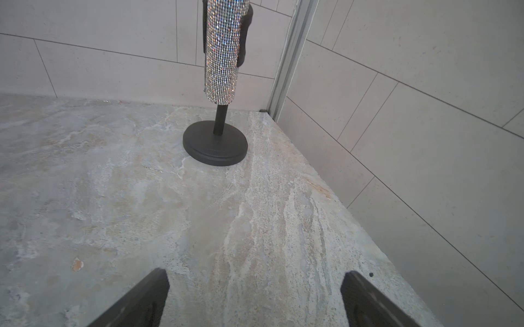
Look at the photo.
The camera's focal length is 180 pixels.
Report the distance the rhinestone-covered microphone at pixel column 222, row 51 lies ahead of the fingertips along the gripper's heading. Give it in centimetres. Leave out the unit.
18.3

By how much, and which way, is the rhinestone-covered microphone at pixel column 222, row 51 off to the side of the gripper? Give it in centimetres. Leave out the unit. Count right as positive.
-4.0

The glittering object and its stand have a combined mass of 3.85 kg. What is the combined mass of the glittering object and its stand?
Their combined mass is 3.85 kg.

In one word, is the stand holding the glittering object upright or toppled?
Upright

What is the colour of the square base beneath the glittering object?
The base is round, and black.

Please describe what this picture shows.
A glittering, rhinestone-covered object on a black stand with a round base rests on a marbled stone-like surface near a corner of pale tiled walls, with two dark gripper fingers at the bottom edge.

